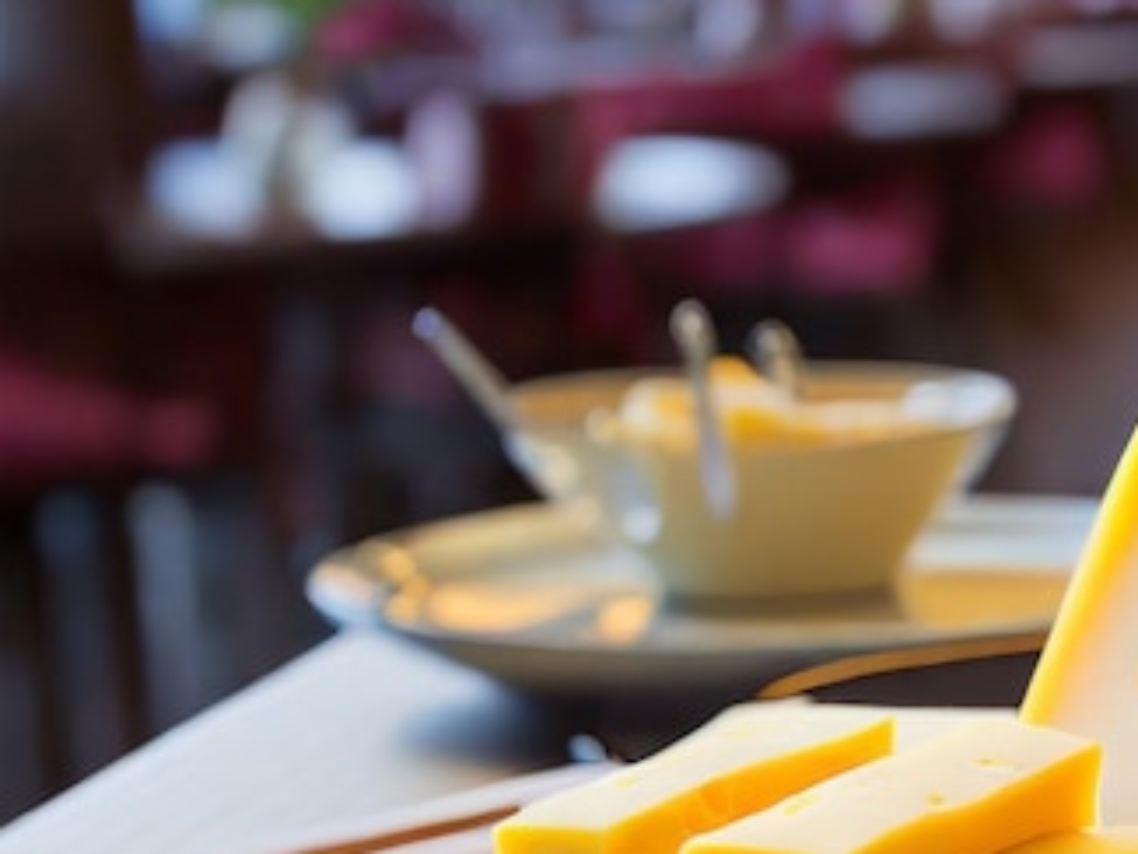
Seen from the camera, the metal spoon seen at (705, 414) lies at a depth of 1.2 m.
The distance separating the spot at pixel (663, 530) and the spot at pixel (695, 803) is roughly 0.4 m.
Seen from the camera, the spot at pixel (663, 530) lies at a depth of 1.2 m.
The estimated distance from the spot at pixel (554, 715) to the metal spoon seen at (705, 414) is 0.1 m.
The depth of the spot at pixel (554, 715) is 1.2 m.
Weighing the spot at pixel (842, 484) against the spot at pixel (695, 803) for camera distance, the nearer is the spot at pixel (695, 803).
